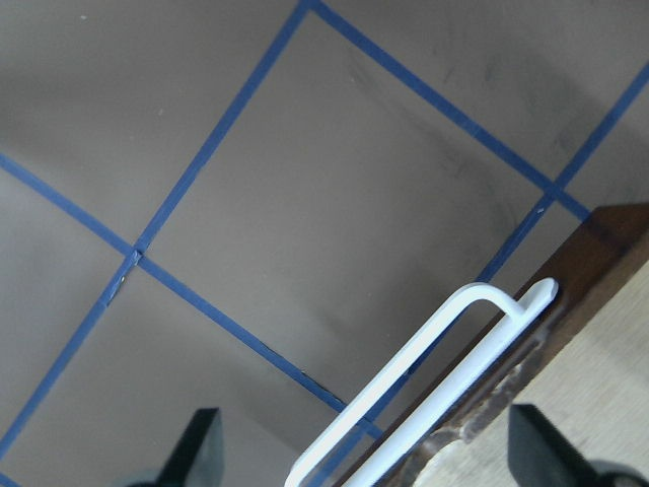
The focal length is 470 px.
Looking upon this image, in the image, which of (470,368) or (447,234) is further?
(447,234)

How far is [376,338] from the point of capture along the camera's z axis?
38.9 centimetres

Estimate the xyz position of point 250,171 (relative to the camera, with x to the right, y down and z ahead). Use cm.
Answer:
(-6.3, -5.4, 37.2)

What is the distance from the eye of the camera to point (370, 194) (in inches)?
14.65

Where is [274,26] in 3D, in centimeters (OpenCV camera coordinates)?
(-4.3, -16.3, 35.6)

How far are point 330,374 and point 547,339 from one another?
22.4cm

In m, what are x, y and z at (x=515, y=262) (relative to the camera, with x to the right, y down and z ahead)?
(0.149, 0.017, 0.377)

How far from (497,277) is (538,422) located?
26.1 centimetres

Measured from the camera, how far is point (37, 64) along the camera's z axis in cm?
36.6

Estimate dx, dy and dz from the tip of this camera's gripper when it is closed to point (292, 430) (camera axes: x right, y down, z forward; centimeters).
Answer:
(-4.3, 10.3, 24.2)

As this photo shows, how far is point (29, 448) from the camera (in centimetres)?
41.4

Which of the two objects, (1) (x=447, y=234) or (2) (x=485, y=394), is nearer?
(2) (x=485, y=394)

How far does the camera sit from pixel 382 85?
1.182 feet

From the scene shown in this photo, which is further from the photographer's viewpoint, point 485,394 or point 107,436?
point 107,436

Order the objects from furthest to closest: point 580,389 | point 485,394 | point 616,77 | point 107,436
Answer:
1. point 107,436
2. point 616,77
3. point 580,389
4. point 485,394

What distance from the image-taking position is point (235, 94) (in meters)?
0.364

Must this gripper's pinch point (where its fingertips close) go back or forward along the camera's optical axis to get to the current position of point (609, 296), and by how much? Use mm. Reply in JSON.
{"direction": "forward", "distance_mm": 42}

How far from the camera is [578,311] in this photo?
20.4 centimetres

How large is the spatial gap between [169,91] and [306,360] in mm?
243

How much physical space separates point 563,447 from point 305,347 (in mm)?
288

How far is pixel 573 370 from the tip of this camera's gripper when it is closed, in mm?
161

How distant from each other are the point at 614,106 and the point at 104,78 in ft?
1.294

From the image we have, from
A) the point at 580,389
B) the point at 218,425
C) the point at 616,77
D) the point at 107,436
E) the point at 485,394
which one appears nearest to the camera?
the point at 218,425

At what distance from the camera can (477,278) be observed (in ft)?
1.245

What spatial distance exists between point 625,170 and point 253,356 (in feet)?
1.091

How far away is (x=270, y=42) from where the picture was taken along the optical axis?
14.10 inches

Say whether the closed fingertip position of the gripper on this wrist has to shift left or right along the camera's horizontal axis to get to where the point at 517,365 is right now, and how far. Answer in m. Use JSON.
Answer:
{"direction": "right", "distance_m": 0.072}
